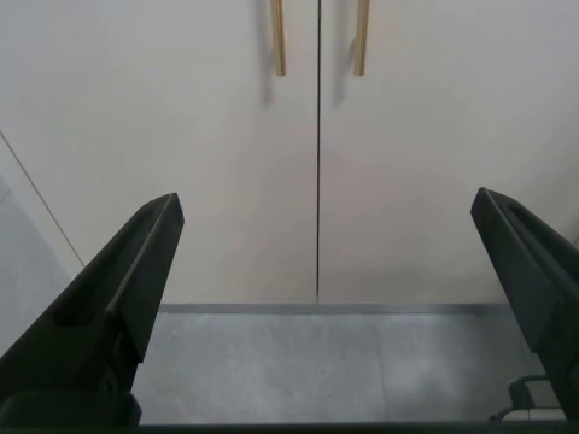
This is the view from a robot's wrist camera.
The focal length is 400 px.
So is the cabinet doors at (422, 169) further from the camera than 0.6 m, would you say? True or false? False
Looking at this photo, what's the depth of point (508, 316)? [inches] 31.0
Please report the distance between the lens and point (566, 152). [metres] 0.443
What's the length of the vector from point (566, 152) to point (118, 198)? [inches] 21.2
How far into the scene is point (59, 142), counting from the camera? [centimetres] 43.9
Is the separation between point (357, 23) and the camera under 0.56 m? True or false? True
